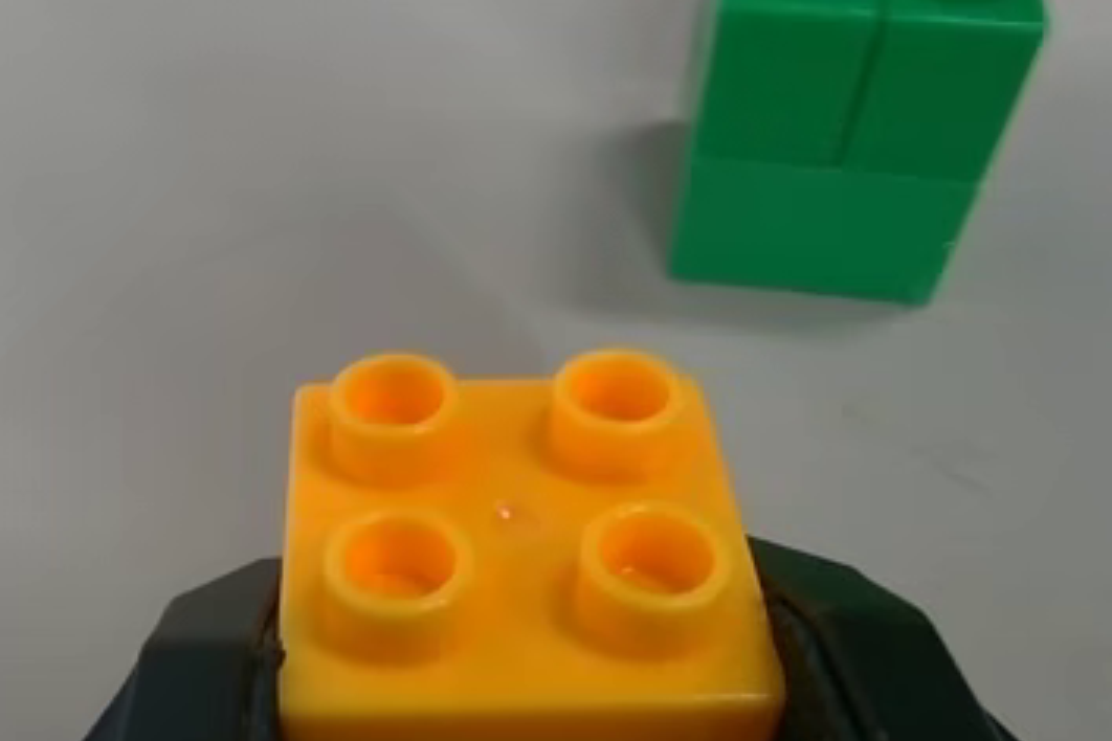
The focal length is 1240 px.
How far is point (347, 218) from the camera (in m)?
0.151
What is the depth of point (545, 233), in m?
0.150
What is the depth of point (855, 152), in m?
0.128
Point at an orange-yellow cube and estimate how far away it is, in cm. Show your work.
Position in the image: (523, 717)
Edges: (283, 673), (779, 666)
Apparent span = √((779 − 283)² + (673 − 666)²) = 496 px
Physical span ≈ 3.0 cm
Distance from the camera = focal length × physical span / apparent span = 1240 × 3.0 / 496 = 7.5 cm
